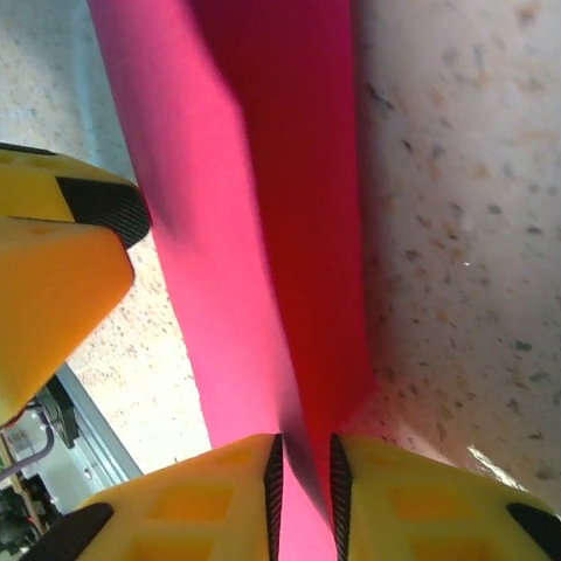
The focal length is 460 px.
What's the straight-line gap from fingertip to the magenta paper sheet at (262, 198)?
5 centimetres
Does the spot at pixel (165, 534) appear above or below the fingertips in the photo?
below
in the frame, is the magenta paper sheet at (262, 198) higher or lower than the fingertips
higher
